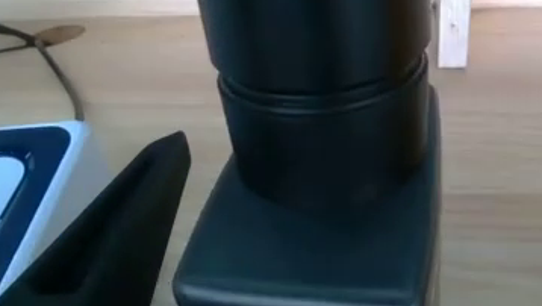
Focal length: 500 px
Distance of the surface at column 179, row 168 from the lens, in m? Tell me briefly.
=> The surface at column 179, row 168 is at a depth of 0.118 m.
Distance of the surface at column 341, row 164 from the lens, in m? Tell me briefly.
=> The surface at column 341, row 164 is at a depth of 0.067 m.
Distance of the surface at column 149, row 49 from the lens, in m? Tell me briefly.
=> The surface at column 149, row 49 is at a depth of 0.405 m.
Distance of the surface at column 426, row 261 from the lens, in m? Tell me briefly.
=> The surface at column 426, row 261 is at a depth of 0.060 m.
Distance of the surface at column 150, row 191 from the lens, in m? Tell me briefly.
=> The surface at column 150, row 191 is at a depth of 0.103 m.
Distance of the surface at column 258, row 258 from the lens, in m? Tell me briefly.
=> The surface at column 258, row 258 is at a depth of 0.066 m.
